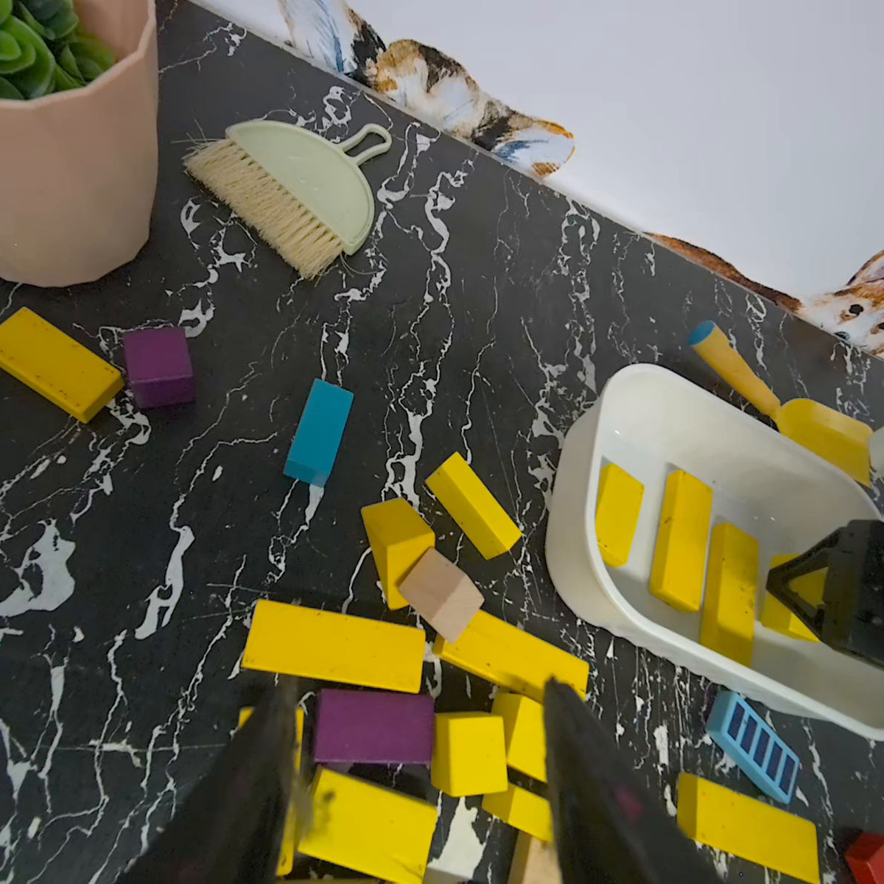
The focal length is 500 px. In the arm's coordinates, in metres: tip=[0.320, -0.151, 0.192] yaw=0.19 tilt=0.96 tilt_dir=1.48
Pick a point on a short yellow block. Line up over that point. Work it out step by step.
Short yellow block: pixel (308, 642)
Going straight down, the gripper lands at: (290, 690)
Error right in the image ≈ 0.004 m
Error up in the image ≈ 0.021 m
Image right, in the arm's axes = (cos(yaw), sin(yaw)) = (cos(0.19), sin(0.19)) = (0.982, 0.189)
Image up, in the arm's axes = (-sin(yaw), cos(yaw)) = (-0.189, 0.982)
Move = error right × image right + error up × image up = 0.004 × (0.982, 0.189) + 0.021 × (-0.189, 0.982) = (0.000, 0.021) m
Target = tip + move = (0.320, -0.151) + (0.000, 0.021) = (0.320, -0.130) m
Length of the move = √(0.000² + 0.021²) = 0.021 m
Lined up already (within 0.02 m)? 0.021 ≥ 0.02, so no
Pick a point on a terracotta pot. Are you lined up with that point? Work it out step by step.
Terracotta pot: pixel (28, 179)
Going straight down, the gripper lands at: (290, 690)
Error right in the image ≈ -0.137 m
Error up in the image ≈ 0.181 m
Image right, in the arm's axes = (cos(yaw), sin(yaw)) = (cos(0.19), sin(0.19)) = (0.982, 0.189)
Image up, in the arm's axes = (-sin(yaw), cos(yaw)) = (-0.189, 0.982)
Move = error right × image right + error up × image up = -0.137 × (0.982, 0.189) + 0.181 × (-0.189, 0.982) = (-0.169, 0.152) m
Target = tip + move = (0.320, -0.151) + (-0.169, 0.152) = (0.151, 0.001) m
Length of the move = √((-0.169)² + 0.152²) = 0.227 m
Lined up (within 0.02 m)? 0.227 ≥ 0.02, so no
